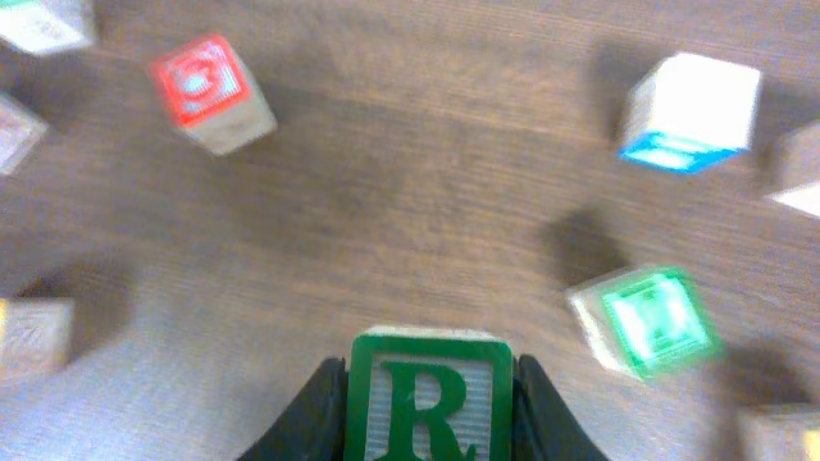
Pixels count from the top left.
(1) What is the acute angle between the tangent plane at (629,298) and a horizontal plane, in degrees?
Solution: 6 deg.
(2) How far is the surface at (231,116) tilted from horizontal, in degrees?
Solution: 87 deg.
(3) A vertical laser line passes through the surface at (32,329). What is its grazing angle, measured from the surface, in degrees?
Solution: 3 deg.
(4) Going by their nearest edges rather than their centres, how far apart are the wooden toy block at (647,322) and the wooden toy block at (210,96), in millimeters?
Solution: 146 mm.
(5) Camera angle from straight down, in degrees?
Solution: 10 deg.
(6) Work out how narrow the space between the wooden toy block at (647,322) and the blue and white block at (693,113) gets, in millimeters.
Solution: 46 mm.
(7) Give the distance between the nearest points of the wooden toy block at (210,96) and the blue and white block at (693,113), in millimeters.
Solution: 152 mm.
